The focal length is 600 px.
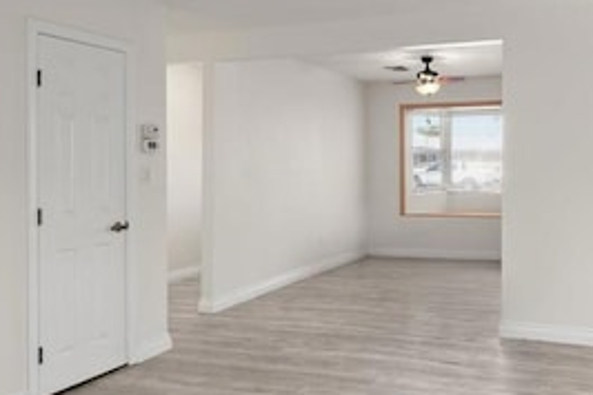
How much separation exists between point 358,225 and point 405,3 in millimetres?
4729

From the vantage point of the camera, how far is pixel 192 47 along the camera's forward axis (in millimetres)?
5754

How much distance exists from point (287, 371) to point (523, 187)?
6.95ft

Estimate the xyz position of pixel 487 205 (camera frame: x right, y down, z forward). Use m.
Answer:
(2.75, 0.11, 8.24)

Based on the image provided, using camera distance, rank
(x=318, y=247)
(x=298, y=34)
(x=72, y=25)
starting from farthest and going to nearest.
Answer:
1. (x=318, y=247)
2. (x=298, y=34)
3. (x=72, y=25)

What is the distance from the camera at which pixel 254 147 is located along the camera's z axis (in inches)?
246

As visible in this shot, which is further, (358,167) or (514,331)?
(358,167)

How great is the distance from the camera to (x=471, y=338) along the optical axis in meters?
4.50

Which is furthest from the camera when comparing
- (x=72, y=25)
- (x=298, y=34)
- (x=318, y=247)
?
(x=318, y=247)

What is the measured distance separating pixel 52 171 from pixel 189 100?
347cm

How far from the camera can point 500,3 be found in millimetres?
4129

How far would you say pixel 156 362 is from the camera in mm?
4475

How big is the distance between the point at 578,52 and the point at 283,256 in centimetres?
391

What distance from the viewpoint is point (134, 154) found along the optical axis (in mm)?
4384

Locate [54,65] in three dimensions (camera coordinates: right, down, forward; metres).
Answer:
(-1.35, -0.79, 3.85)

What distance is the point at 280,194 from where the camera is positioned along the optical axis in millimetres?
6723

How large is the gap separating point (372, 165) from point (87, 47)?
5.32 metres

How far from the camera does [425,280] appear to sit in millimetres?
6767

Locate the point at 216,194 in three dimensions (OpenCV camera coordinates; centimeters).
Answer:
(-66, -5, 573)

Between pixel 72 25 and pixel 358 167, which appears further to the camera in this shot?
pixel 358 167

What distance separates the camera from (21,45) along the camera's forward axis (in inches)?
144

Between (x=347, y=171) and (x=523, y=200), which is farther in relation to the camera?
(x=347, y=171)

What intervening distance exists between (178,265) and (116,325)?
3.10 m
